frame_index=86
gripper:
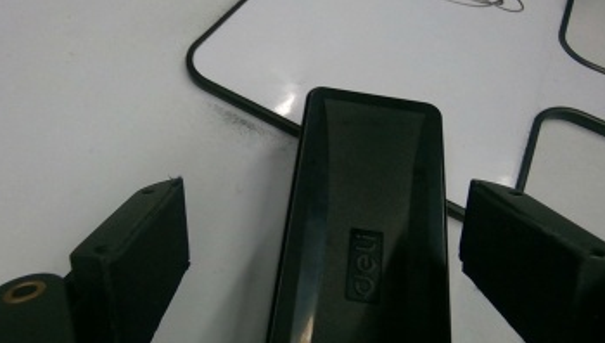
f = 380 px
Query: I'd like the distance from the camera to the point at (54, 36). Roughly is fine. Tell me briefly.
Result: About 0.18 m.
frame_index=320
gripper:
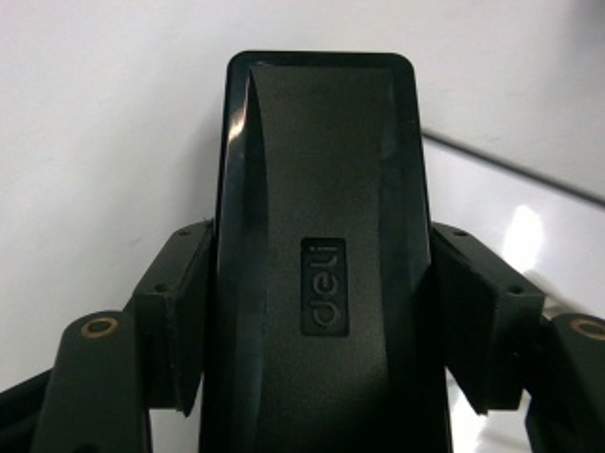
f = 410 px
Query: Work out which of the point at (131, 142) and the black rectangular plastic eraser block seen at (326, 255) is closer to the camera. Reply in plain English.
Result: The black rectangular plastic eraser block seen at (326, 255), by the look of it.
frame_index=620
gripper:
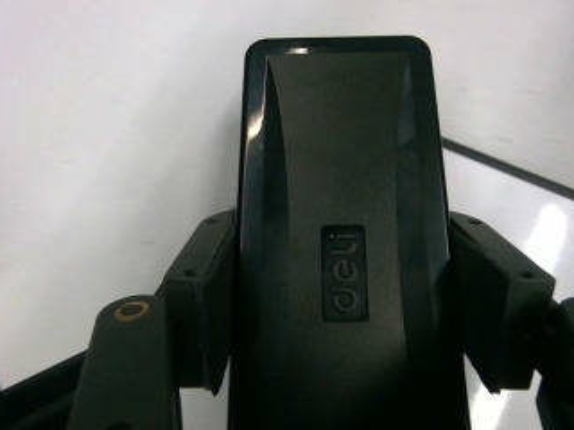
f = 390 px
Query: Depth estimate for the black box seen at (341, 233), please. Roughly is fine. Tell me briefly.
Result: About 0.08 m.
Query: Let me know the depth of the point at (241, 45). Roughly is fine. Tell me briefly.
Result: Maybe 0.15 m.
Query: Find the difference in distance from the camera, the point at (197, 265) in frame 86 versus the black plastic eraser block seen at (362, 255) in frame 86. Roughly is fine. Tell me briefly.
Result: Roughly 0.04 m.
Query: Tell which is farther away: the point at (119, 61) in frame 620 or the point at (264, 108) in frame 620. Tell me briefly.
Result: The farther one is the point at (119, 61) in frame 620.
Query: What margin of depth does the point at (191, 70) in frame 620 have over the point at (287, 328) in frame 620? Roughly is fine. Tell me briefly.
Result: Around 0.07 m, I think.
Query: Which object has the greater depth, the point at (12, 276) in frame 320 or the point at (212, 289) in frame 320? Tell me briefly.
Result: It's the point at (12, 276) in frame 320.
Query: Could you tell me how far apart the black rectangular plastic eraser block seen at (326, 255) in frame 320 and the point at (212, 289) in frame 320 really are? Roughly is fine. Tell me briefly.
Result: About 0.02 m apart.
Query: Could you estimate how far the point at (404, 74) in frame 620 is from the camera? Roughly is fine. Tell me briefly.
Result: Depth: 0.09 m.
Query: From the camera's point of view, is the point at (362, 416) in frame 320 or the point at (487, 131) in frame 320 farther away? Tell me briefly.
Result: My answer is the point at (487, 131) in frame 320.
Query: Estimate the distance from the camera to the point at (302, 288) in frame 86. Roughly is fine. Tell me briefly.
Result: About 0.09 m from the camera.
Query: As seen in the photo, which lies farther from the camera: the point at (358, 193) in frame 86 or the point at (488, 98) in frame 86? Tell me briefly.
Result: The point at (488, 98) in frame 86 is farther.
